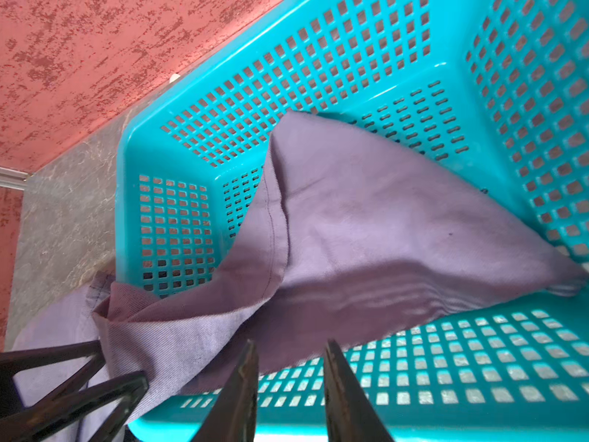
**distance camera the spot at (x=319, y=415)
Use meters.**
The spot at (x=319, y=415) has a depth from the camera of 0.147 meters.

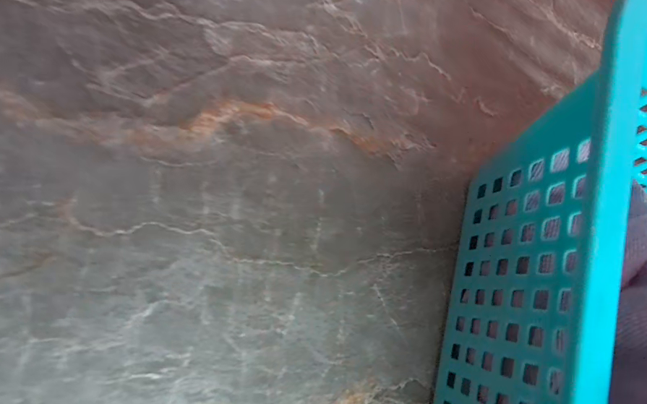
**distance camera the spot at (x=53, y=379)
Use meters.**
The spot at (x=53, y=379) has a depth from the camera of 0.161 meters.

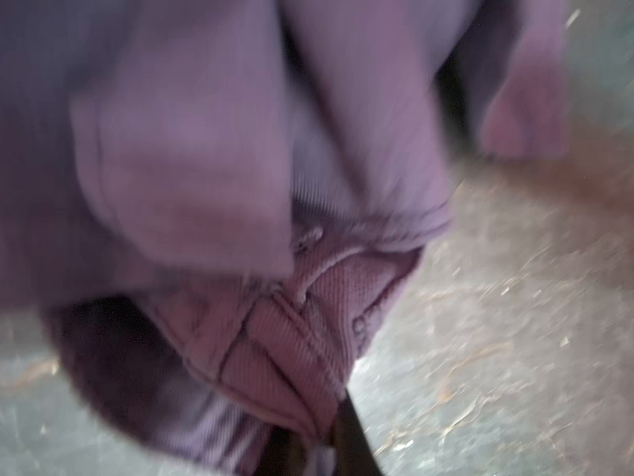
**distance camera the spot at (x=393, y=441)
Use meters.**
The spot at (x=393, y=441) has a depth from the camera of 0.183 meters.

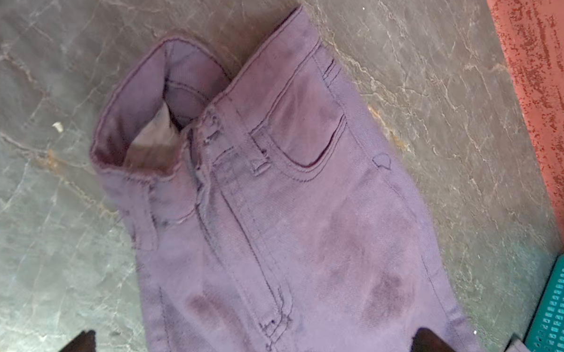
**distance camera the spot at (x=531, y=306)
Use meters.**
The spot at (x=531, y=306) has a depth from the camera of 0.566 meters.

